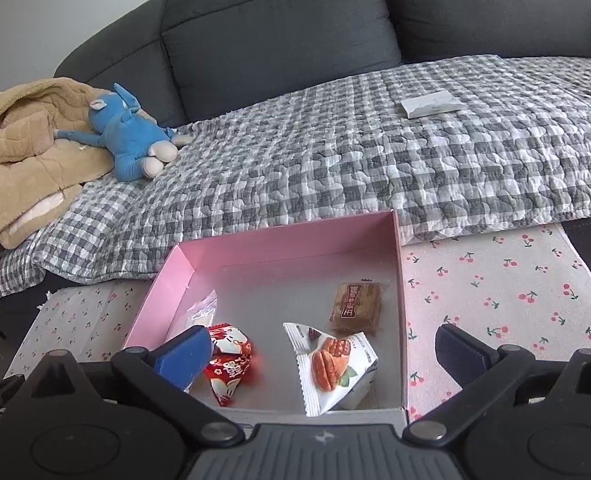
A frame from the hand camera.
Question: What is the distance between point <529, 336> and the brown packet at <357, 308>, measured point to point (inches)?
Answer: Best guess: 5.7 in.

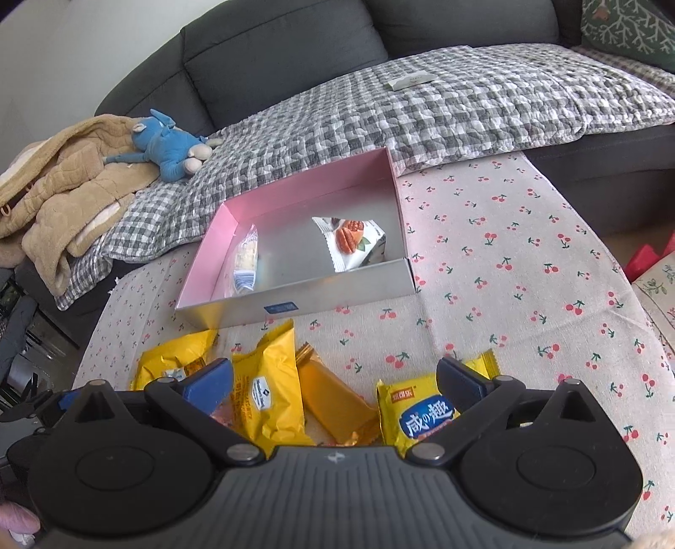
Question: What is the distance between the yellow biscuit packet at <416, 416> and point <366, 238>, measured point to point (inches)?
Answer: Best guess: 6.0 in.

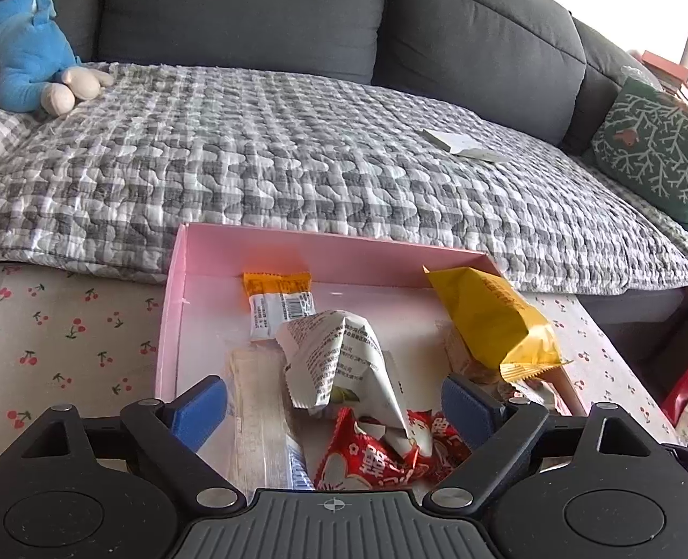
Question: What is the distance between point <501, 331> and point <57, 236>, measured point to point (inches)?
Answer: Best guess: 12.4 in.

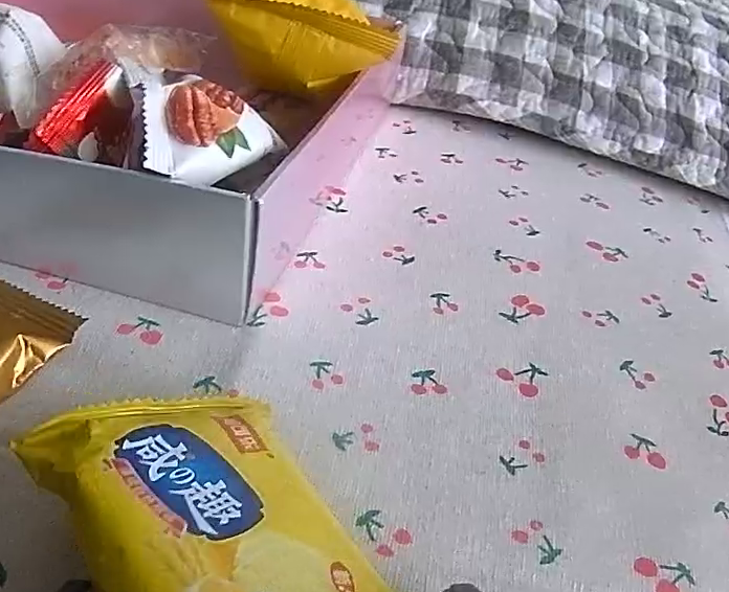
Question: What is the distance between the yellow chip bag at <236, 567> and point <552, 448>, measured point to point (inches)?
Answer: Best guess: 4.5 in.

